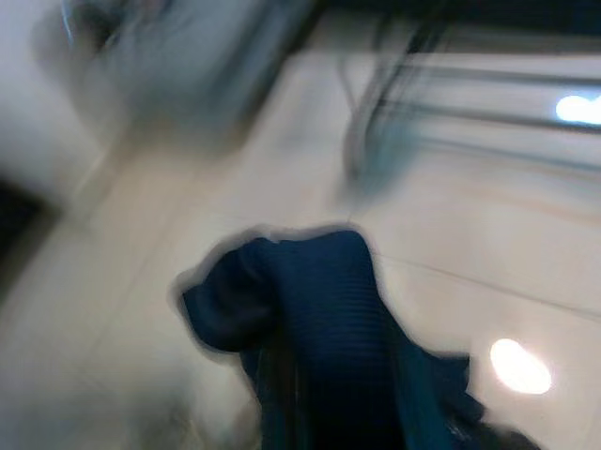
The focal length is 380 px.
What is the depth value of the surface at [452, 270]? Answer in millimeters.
792 mm
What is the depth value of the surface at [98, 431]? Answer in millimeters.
881 mm
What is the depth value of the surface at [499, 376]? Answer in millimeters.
675 mm
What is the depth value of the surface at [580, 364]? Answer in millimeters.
643 mm
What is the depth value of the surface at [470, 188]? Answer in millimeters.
850 mm
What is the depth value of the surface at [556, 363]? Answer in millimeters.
655 mm
